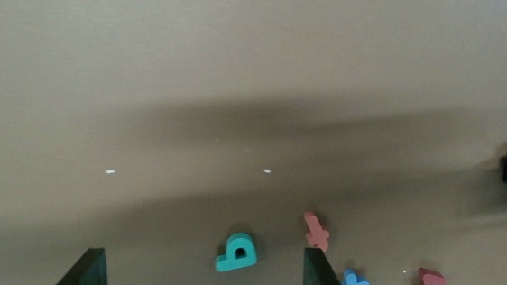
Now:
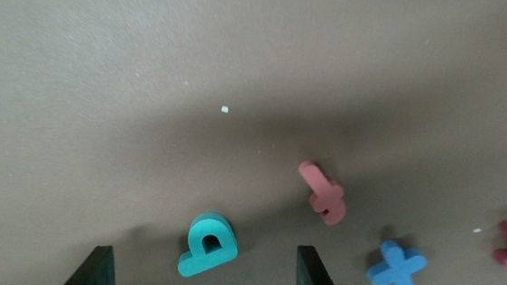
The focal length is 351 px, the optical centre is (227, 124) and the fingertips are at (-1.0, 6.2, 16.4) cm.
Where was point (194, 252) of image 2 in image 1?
[228, 257]
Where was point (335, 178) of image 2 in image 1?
[325, 225]
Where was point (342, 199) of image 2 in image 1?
[327, 239]
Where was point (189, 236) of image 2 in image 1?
[227, 246]
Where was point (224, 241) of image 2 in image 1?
[249, 253]
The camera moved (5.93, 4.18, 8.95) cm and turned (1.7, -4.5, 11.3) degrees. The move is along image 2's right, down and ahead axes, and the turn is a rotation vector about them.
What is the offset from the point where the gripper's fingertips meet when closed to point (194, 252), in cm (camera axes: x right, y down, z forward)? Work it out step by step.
Same point in image 1: (228, 257)
Lens distortion: small
Corrected for the turn = (228, 257) rotated by (-1.7, 4.5, -11.3) degrees = (283, 264)
Disparity in x = 283 - 194 = 89 px
Pixels from centre = 283 - 227 = 56 px
Depth = (focal length * move right - pixels from centre * move ahead) / disparity = (351 * 5.93 - 56 * 8.95) / 89 = (2081.43 - 501.2) / 89 = 1580.23 / 89 = 17.8 cm
Right of the camera = (x - centre x) * depth / focal length = (194 - 227) * 17.8 / 351 = -1.7 cm
Down from the camera = (y - centre y) * depth / focal length = (252 - 124) * 17.8 / 351 = 6.5 cm
Offset = (right, down, depth) - fingertips = (-1.7, 6.5, 17.8) - (-1.0, 6.2, 16.4) = (-0.7, 0.3, 1.4) cm
Would closing now pinch that exact spot? maybe
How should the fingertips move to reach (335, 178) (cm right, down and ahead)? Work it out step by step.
Same point in image 1: (325, 225)
Lens distortion: small
Corrected for the turn = (325, 225) rotated by (-1.7, 4.5, -11.3) degrees = (376, 215)
Disparity in x = 376 - 335 = 41 px
Pixels from centre = 376 - 227 = 149 px
Depth = (focal length * move right - pixels from centre * move ahead) / disparity = (351 * 5.93 - 149 * 8.95) / 41 = (2081.43 - 1333.55) / 41 = 747.88 / 41 = 18.2 cm
Right of the camera = (x - centre x) * depth / focal length = (335 - 227) * 18.2 / 351 = 5.6 cm
Down from the camera = (y - centre y) * depth / focal length = (178 - 124) * 18.2 / 351 = 2.8 cm
Offset = (right, down, depth) - fingertips = (5.6, 2.8, 18.2) - (-1.0, 6.2, 16.4) = (6.6, -3.4, 1.8) cm
Would closing now pinch that exact spot? no
